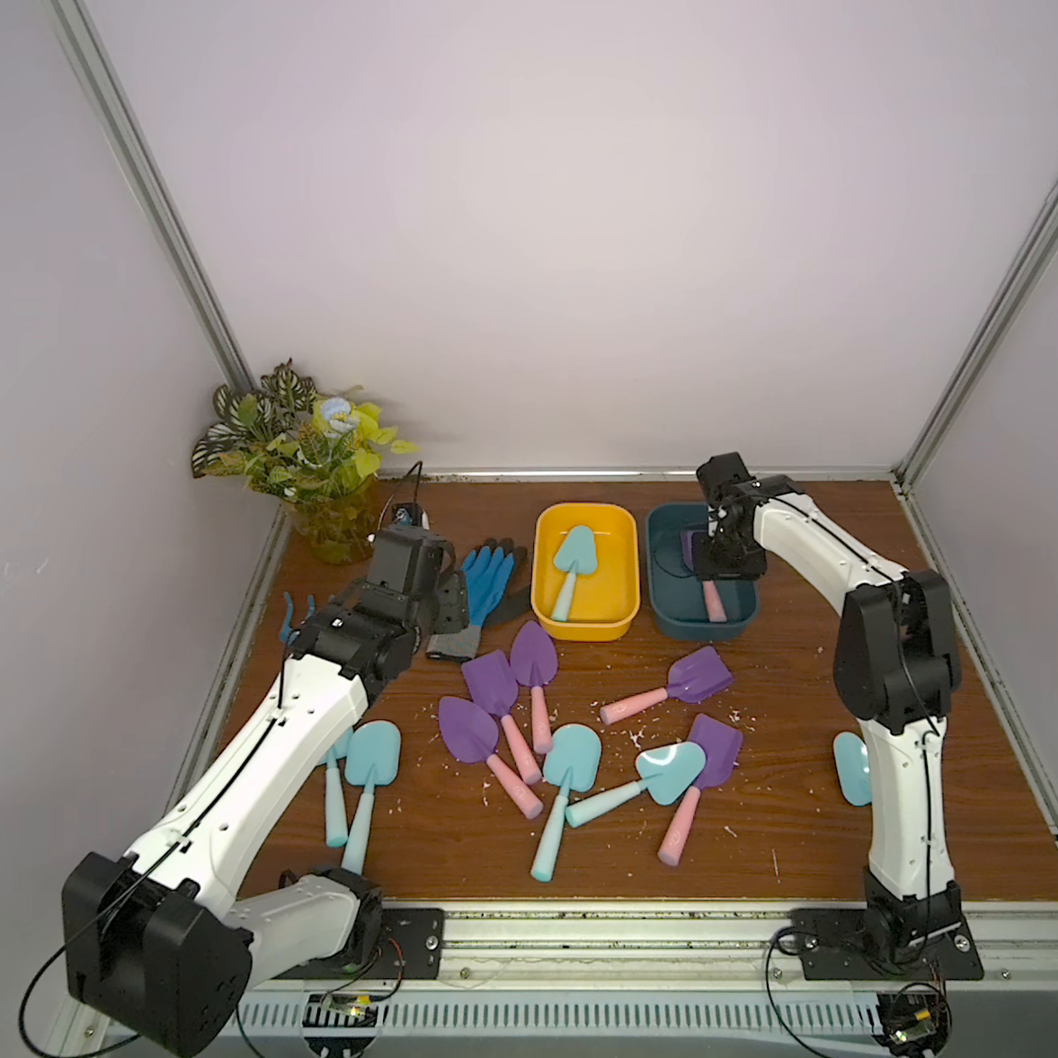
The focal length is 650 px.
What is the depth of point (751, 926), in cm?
77.0
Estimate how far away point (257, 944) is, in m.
0.483
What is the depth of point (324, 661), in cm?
52.3
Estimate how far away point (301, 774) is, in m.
0.486
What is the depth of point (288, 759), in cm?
46.5
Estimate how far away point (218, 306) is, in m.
0.991
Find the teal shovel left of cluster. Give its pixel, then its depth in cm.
(578, 553), 110.5 cm
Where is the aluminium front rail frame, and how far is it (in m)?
(552, 991), 0.726 m
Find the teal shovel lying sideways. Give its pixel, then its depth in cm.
(666, 770), 87.6 cm
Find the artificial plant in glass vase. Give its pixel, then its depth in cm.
(322, 452), 99.7 cm
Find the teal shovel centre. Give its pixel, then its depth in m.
(569, 766), 0.881 m
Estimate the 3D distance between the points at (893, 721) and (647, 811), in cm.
37.3
